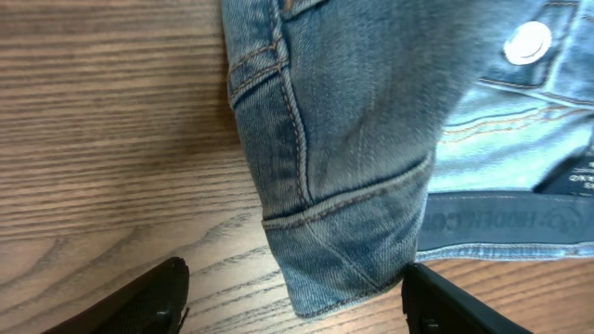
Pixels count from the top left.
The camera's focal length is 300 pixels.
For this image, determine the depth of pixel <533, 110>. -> 14.2cm
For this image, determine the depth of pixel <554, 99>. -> 13.8cm
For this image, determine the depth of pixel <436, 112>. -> 7.9cm
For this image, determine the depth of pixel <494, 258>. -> 16.6cm
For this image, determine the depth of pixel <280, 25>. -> 10.0cm
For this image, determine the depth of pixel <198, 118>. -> 12.7cm
